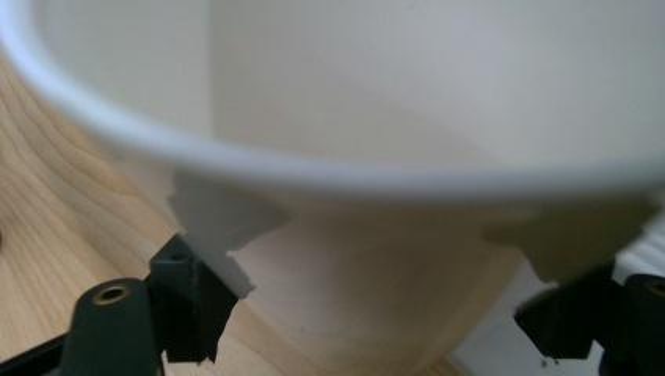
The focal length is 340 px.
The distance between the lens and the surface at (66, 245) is 18.9 cm.
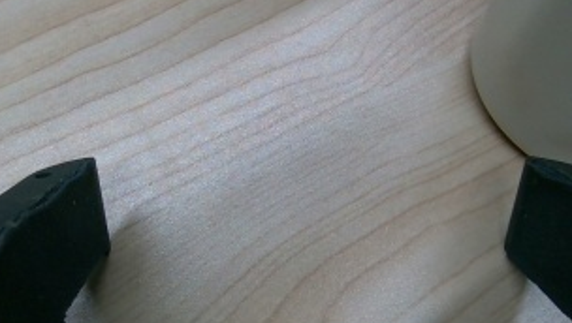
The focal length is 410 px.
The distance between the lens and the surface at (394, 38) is 12.3 cm.
